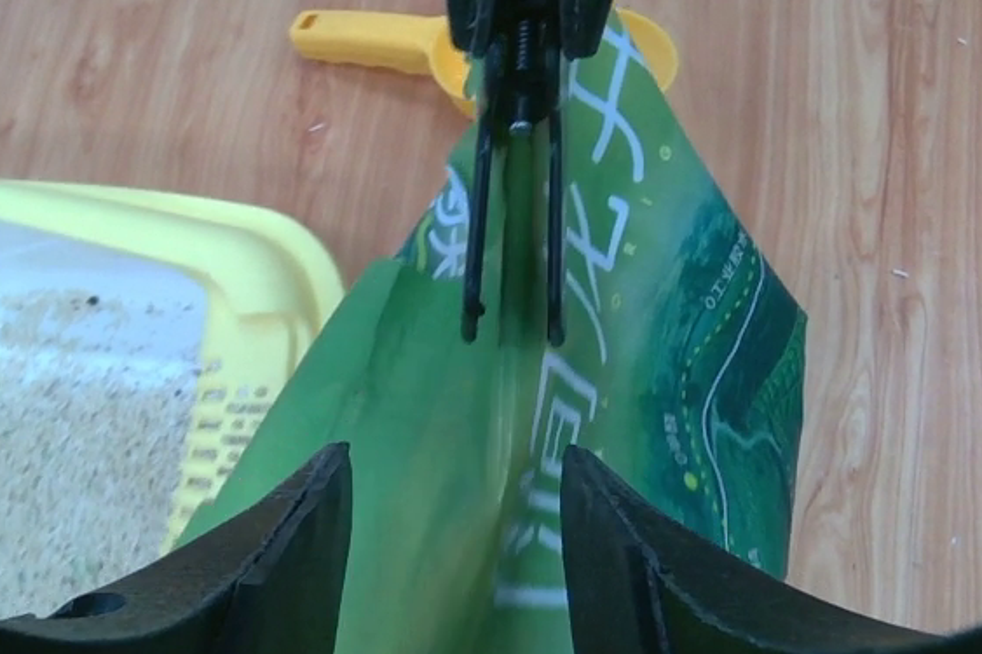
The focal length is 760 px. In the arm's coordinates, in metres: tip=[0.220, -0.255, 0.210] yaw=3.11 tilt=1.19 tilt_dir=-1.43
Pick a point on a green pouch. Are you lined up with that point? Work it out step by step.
Green pouch: pixel (667, 388)
Spot straight below the gripper: (455, 461)
Offset right in the image: about 0.034 m
Offset up in the image: about 0.029 m
Image right, in the arm's axes = (cos(yaw), sin(yaw)) = (cos(3.11), sin(3.11)) = (-1.000, 0.032)
Image up, in the arm's axes = (-sin(yaw), cos(yaw)) = (-0.032, -1.000)
Move = offset right * image right + offset up * image up = 0.034 * (-1.000, 0.032) + 0.029 * (-0.032, -1.000) = (-0.035, -0.028) m
Goal = tip + move = (0.220, -0.255) + (-0.035, -0.028) = (0.185, -0.283) m
Distance to move = sqrt((-0.035)^2 + (-0.028)^2) = 0.045 m
Lined up (within 0.02 m)? 0.045 >= 0.02, so no
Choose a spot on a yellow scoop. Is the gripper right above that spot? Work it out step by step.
Yellow scoop: pixel (368, 39)
Spot straight below the gripper: (455, 461)
Offset right in the image: about -0.114 m
Offset up in the image: about 0.248 m
Image right, in the arm's axes = (cos(yaw), sin(yaw)) = (cos(3.11), sin(3.11)) = (-1.000, 0.032)
Image up, in the arm's axes = (-sin(yaw), cos(yaw)) = (-0.032, -1.000)
Move = offset right * image right + offset up * image up = -0.114 * (-1.000, 0.032) + 0.248 * (-0.032, -1.000) = (0.106, -0.252) m
Goal = tip + move = (0.220, -0.255) + (0.106, -0.252) = (0.326, -0.507) m
Distance to move = sqrt(0.106^2 + (-0.252)^2) = 0.273 m
Lined up (within 0.02 m)? 0.273 >= 0.02, so no
